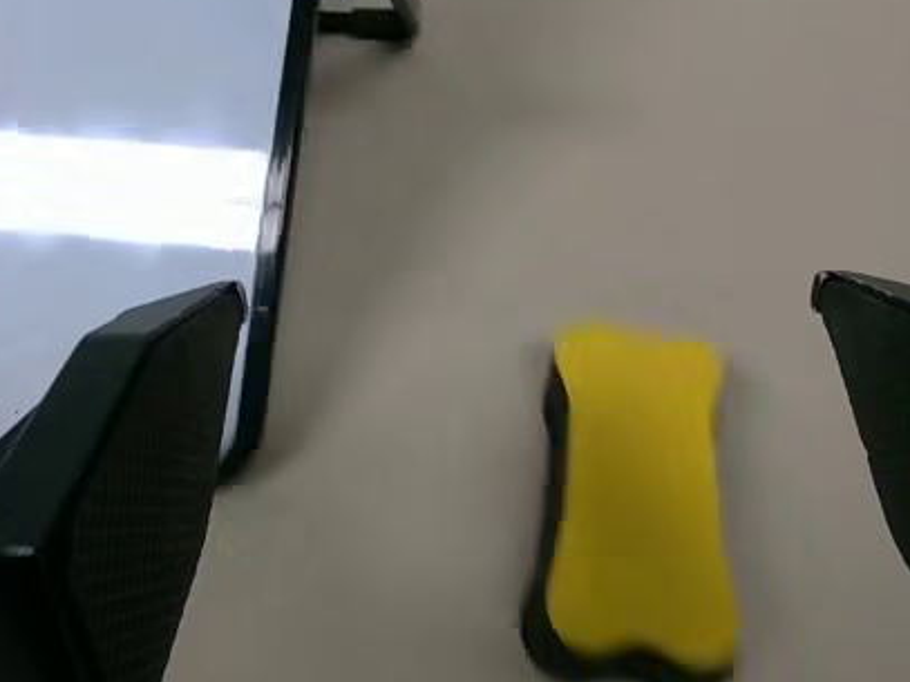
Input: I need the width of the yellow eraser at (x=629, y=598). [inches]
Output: 1.4
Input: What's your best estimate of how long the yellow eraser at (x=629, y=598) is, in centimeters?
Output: 7.3
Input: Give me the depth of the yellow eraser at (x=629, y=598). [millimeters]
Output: 165
